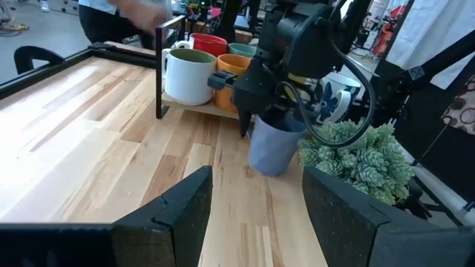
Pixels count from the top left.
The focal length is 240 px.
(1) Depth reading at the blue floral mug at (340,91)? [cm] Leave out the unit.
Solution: 46.1
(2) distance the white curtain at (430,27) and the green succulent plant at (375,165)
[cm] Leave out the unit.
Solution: 272.3
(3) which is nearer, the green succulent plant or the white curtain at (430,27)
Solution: green succulent plant
